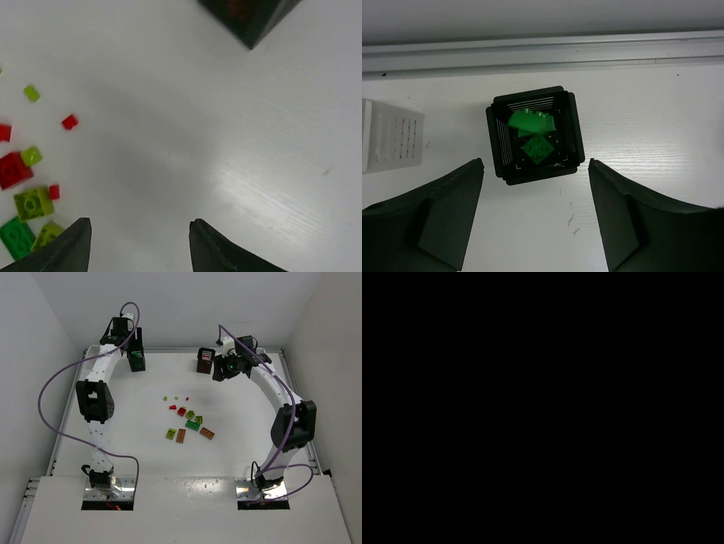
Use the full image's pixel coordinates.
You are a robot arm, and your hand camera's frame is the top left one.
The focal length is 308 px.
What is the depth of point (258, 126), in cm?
30.6
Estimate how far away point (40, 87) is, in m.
0.34
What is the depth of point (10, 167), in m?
0.33
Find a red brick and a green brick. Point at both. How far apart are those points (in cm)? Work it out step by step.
Red brick: pixel (11, 170), depth ≈ 32.9 cm
Green brick: pixel (15, 237), depth ≈ 34.9 cm
Offset in the image plane ≈ 7.6 cm
Depth offset = 34.9 − 32.9 = 2.0 cm
Distance = √(offset in the image plane² + depth offset²) = √(7.6² + 2.0²) = 7.9 cm
